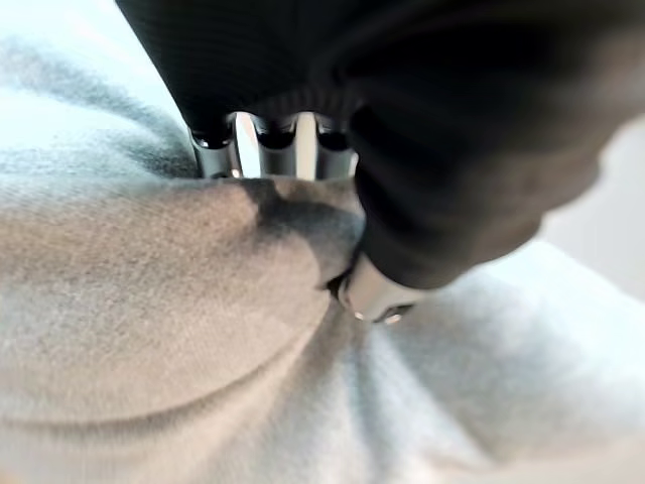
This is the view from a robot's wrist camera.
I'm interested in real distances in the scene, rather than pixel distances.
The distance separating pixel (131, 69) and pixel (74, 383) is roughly 12.2 centimeters.
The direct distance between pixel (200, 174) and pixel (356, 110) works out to 7.7 centimeters.
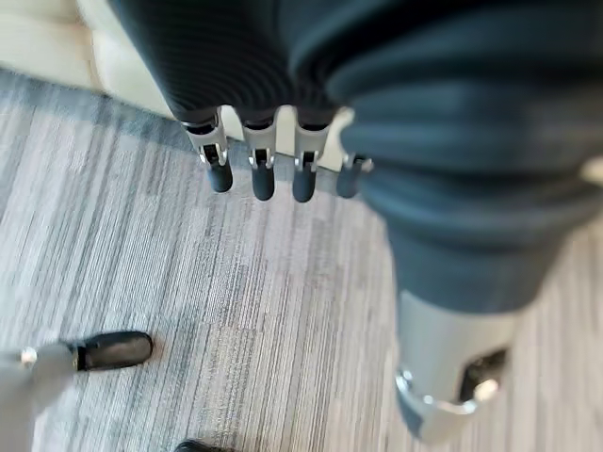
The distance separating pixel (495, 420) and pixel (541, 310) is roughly 36.0 centimeters.
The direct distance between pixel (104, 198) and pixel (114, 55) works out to 24.1 centimeters.
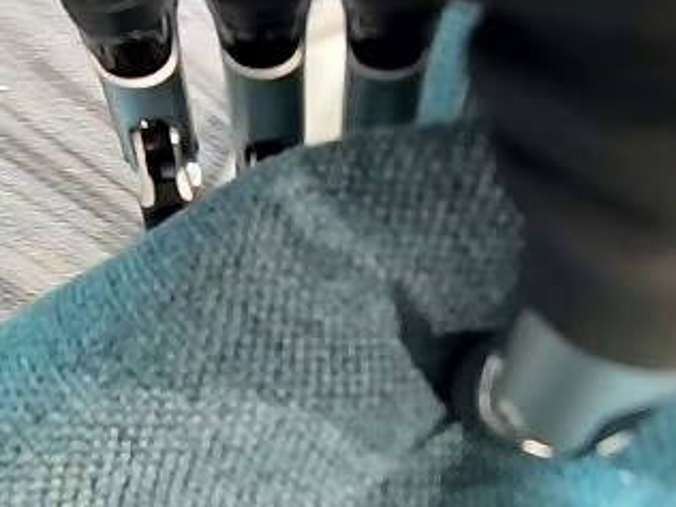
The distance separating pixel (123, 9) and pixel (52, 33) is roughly 61.4 centimeters.
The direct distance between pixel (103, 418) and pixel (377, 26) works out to 7.3 centimeters.
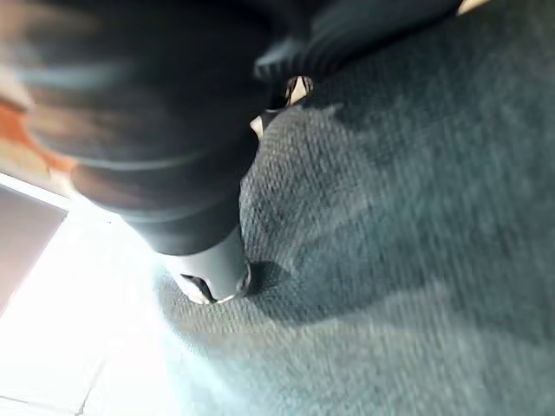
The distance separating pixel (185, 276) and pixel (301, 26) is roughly 7.4 centimeters.
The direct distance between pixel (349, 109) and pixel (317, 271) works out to 5.4 centimeters.
